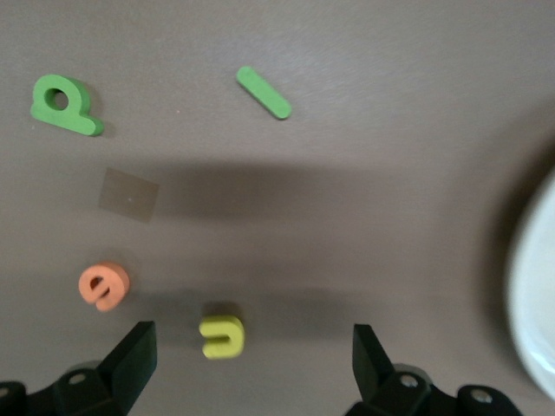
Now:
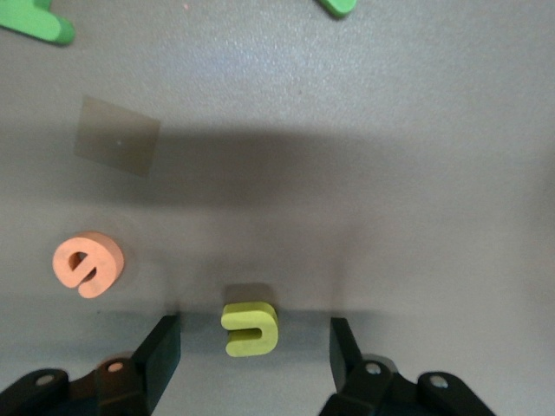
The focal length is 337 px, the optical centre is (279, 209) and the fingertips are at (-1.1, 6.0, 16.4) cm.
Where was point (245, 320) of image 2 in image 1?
[217, 329]
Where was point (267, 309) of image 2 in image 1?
[235, 321]
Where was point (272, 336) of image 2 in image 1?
[239, 342]
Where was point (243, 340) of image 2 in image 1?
[216, 344]
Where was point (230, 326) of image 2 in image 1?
[206, 333]
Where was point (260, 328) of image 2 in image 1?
[229, 335]
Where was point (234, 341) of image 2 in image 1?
[209, 345]
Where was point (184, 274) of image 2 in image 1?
[174, 292]
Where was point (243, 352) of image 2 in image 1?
[216, 353]
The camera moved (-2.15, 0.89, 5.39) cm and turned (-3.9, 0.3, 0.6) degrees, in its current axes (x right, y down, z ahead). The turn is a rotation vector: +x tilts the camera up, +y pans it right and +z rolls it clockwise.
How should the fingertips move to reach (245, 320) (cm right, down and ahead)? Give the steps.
In image 1: (217, 329)
Lens distortion: small
Without the rotation = (217, 329) rotated by (3.9, -0.3, -0.6) degrees = (218, 304)
Disparity in x = 218 - 245 = -27 px
Pixels from centre = 218 - 279 = -61 px
Depth = (focal length × move right - pixels from centre × move ahead) / disparity = (337 × (-2.15) - (-61) × 5.39) / (-27) = (-724.55 - (-328.79)) / (-27) = -395.76 / (-27) = 14.7 cm
Right of the camera = (x - centre x) × depth / focal length = (245 - 279) × 14.7 / 337 = -1.5 cm
Down from the camera = (y - centre y) × depth / focal length = (320 - 209) × 14.7 / 337 = 4.8 cm
From the fingertips = (right, down, depth) - fingertips = (-1.5, 4.8, 14.7) - (-1.1, 6.0, 16.4) = (-0.4, -1.2, -1.7) cm
Between the fingers? maybe
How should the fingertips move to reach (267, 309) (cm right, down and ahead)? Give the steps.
In image 1: (235, 321)
Lens distortion: small
Without the rotation = (235, 321) rotated by (3.9, -0.3, -0.6) degrees = (235, 297)
Disparity in x = 235 - 267 = -32 px
Pixels from centre = 235 - 279 = -44 px
Depth = (focal length × move right - pixels from centre × move ahead) / disparity = (337 × (-2.15) - (-44) × 5.39) / (-32) = (-724.55 - (-237.16)) / (-32) = -487.39 / (-32) = 15.2 cm
Right of the camera = (x - centre x) × depth / focal length = (267 - 279) × 15.2 / 337 = -0.5 cm
Down from the camera = (y - centre y) × depth / focal length = (309 - 209) × 15.2 / 337 = 4.5 cm
From the fingertips = (right, down, depth) - fingertips = (-0.5, 4.5, 15.2) - (-1.1, 6.0, 16.4) = (0.6, -1.5, -1.2) cm
Between the fingers? maybe
